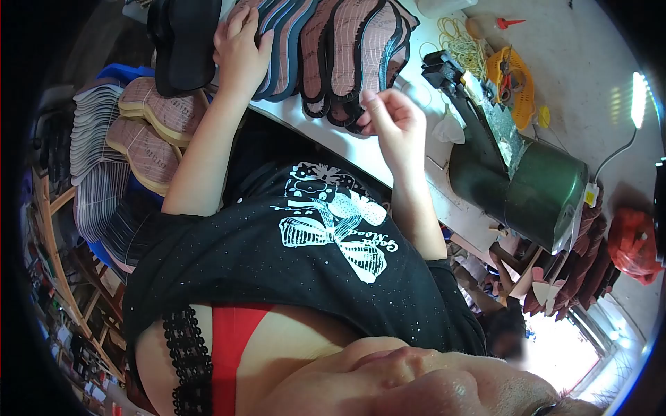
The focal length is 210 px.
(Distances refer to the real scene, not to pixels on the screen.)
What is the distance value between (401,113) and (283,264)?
0.687ft

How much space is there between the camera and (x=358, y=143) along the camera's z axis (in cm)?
38.7

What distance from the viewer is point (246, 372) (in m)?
0.106

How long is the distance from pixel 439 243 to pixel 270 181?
0.983 feet

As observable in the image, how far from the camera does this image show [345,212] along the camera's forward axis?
29.4cm

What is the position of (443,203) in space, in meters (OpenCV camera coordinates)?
(0.257, -0.027, 0.521)

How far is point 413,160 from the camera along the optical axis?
0.795 ft

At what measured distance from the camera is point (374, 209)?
0.292 m

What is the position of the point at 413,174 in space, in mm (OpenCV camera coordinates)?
(83, -50, 252)

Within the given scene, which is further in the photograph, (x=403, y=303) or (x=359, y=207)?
(x=359, y=207)

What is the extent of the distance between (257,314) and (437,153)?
468 mm

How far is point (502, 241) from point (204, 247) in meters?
1.457

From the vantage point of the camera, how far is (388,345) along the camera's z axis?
3.77 inches

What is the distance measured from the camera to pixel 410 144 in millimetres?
230

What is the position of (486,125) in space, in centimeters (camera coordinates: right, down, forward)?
(21.3, -13.4, 25.1)

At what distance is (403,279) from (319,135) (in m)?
0.282

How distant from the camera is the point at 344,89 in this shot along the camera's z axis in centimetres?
24.7

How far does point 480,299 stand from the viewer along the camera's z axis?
127.0cm

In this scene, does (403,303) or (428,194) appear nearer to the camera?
(403,303)

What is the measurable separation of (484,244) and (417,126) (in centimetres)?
67.4
